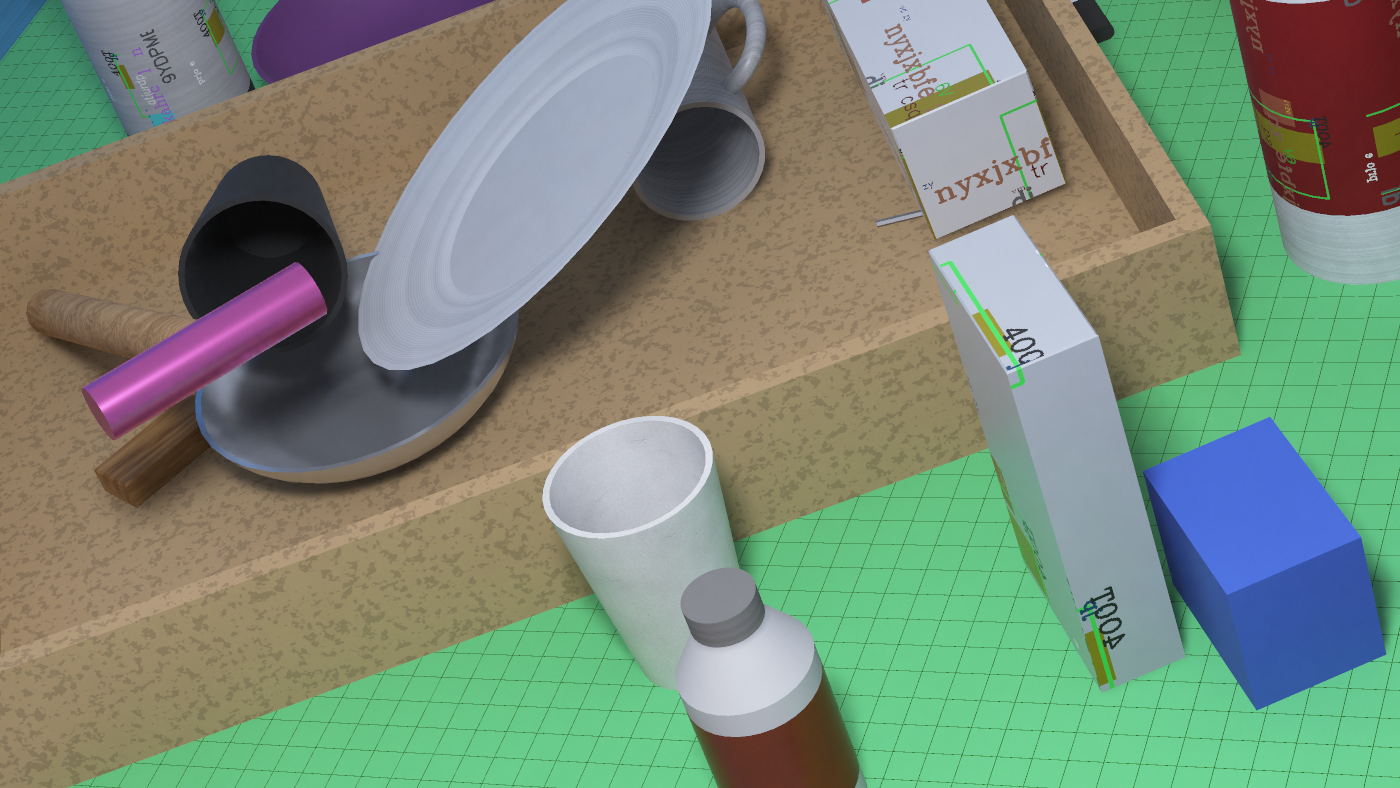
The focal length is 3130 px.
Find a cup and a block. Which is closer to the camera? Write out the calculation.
Cup: pixel (263, 241), depth: about 161.0 cm
Block: pixel (1265, 562), depth: about 120.5 cm
Comparison: 120.5 < 161.0
Answer: block
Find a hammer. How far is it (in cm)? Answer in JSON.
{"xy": [173, 342], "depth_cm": 136.9}
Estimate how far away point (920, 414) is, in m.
1.383
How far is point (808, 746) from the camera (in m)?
1.215
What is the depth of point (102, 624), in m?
1.366
